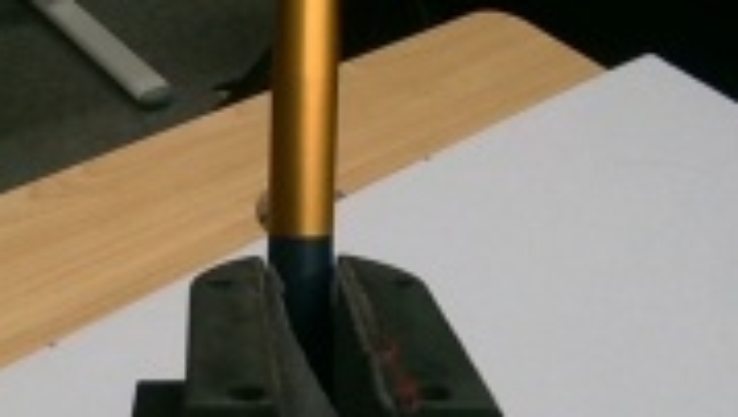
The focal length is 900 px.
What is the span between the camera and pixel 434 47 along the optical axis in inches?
21.56

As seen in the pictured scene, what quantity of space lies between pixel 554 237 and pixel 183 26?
149.2 cm

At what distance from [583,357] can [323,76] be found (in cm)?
27.3

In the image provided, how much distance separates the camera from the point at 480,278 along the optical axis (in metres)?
0.378

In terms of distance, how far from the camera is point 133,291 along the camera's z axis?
0.355m

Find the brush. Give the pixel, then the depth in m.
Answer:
(298, 47), 0.108 m

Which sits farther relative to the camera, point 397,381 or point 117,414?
point 117,414

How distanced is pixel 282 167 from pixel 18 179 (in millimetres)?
1347

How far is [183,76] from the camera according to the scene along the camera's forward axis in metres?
1.651

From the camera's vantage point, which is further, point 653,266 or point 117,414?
point 653,266

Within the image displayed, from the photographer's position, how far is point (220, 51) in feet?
5.708

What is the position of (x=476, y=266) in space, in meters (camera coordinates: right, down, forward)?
(0.042, 0.024, 0.382)

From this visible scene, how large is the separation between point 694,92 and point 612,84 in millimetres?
46

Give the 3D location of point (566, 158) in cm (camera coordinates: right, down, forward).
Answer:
(9.2, -2.2, 45.3)

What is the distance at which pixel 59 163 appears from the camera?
139.3cm

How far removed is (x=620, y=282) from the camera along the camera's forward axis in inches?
15.53

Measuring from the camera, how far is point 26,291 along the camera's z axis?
341 millimetres

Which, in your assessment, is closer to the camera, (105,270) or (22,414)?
(22,414)
